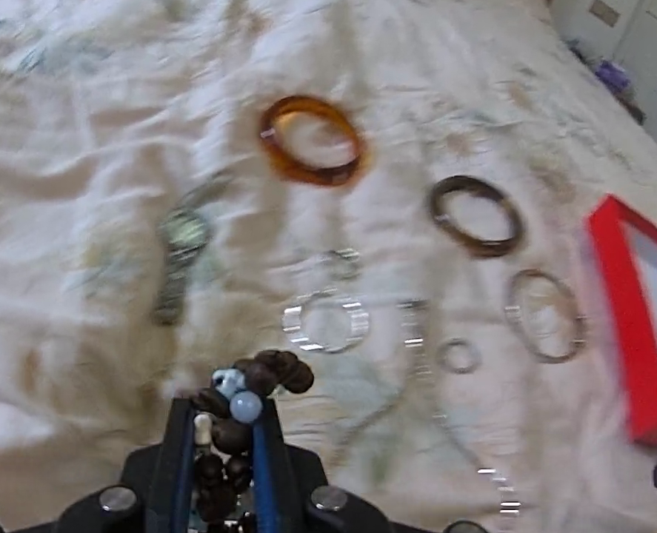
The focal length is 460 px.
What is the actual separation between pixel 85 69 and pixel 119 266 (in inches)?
7.75

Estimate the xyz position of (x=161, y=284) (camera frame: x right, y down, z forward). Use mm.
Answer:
(-77, 8, 200)

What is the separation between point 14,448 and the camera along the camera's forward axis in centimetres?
11.7

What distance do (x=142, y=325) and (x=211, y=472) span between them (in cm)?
10.0

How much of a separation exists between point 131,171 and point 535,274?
10.77 inches

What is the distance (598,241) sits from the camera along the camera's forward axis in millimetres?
341

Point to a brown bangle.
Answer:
(475, 217)

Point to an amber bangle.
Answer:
[314, 152]

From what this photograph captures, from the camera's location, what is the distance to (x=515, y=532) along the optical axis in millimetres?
177

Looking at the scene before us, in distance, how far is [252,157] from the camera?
27.1 centimetres

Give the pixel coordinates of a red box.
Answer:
(624, 313)

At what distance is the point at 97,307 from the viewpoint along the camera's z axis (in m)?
0.16

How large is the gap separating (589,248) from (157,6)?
473 millimetres

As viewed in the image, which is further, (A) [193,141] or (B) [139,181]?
(A) [193,141]

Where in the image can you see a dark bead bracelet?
(231, 446)

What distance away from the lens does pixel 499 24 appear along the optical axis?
901mm

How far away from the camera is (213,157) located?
25.2cm

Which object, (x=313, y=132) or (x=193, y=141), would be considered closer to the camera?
(x=193, y=141)

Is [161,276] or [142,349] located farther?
[161,276]

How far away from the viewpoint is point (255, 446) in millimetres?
97

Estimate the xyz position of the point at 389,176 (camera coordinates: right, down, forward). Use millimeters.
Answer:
(44, -63, 317)
